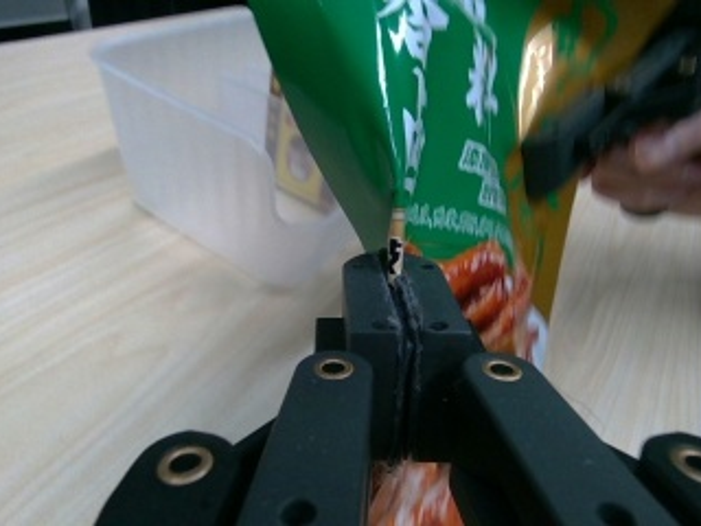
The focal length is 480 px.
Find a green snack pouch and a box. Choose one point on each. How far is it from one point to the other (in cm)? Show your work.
Green snack pouch: pixel (421, 82), depth: about 10.8 cm
Box: pixel (187, 71), depth: about 29.5 cm
Difference across the image: about 14.0 cm
Depth difference = 29.5 - 10.8 = 18.7 cm
Straight-line distance = sqrt(difference across the image^2 + depth difference^2) = sqrt(14.0^2 + 18.7^2) = 23.4 cm
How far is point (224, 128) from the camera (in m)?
0.208
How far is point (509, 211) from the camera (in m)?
0.156
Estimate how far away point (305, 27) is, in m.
0.096
